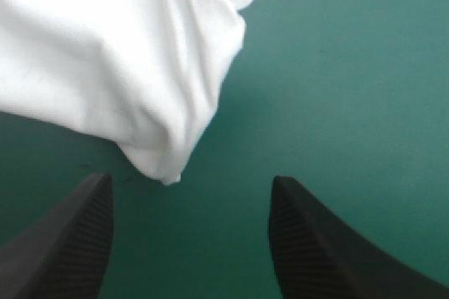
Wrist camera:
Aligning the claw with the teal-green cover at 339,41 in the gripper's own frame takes 65 millimetres right and 32 millimetres up.
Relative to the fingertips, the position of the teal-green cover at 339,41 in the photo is higher.
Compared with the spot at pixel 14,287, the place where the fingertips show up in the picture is higher.
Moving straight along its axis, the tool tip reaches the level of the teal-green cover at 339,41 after 74 millimetres.
